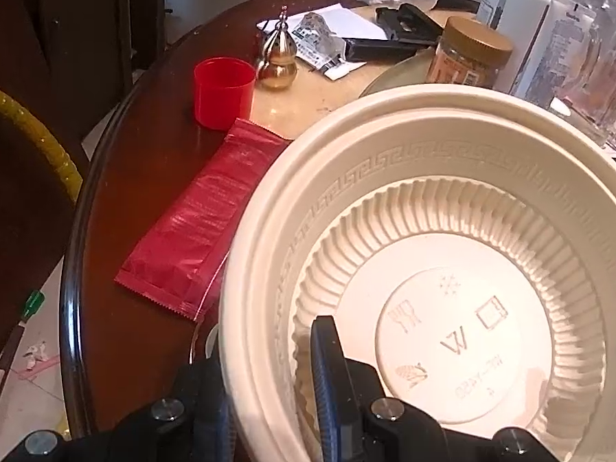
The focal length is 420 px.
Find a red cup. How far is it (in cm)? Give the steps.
Position in the image: (222, 91)
Edge pixels: (194, 93), (253, 94)
Size in pixels = sqrt((253 - 194)^2 + (94 - 93)^2) = 59 px
Actual size: about 4.8 cm
Distance = focal length * actual size / size in pixels = 420 * 4.8 / 59 = 34.2 cm
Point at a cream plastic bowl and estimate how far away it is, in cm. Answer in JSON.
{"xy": [454, 249], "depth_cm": 14.4}
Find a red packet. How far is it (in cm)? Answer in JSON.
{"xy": [193, 221], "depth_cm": 26.2}
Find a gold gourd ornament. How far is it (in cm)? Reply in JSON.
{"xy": [279, 56], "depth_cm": 37.7}
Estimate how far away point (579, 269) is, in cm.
12.5
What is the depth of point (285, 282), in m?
0.113
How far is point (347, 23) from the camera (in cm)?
51.1
